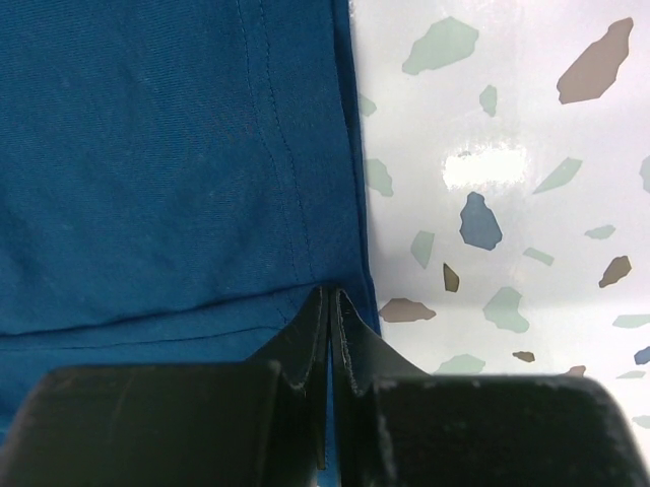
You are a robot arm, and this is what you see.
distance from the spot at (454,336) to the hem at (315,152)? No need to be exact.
~3 in
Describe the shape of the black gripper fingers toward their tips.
The fingers taper to narrow points.
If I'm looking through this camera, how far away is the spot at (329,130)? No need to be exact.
~5 in
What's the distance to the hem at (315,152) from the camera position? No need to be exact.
~5 in
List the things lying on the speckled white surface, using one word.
Cloth
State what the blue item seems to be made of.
It seems to be made of a soft knit fabric.
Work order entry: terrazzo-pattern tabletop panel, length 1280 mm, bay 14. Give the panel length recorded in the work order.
1280 mm
